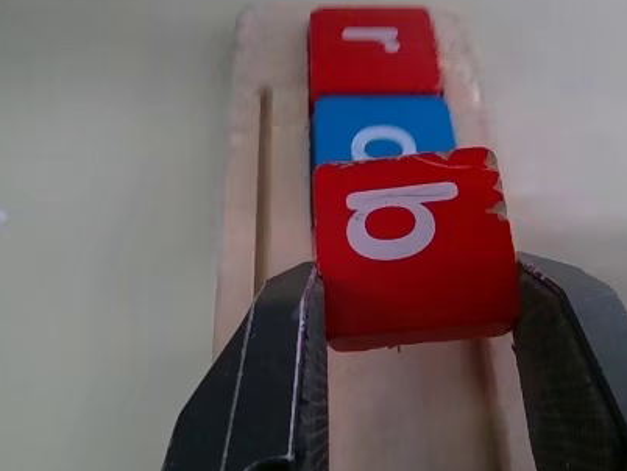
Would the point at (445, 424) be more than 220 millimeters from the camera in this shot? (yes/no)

no

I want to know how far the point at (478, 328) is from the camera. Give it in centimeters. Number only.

9.1

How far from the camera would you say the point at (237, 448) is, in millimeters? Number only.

61

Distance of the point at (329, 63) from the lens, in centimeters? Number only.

15.2

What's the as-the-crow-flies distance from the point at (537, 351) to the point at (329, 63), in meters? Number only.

0.095

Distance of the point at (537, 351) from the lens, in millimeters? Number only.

83

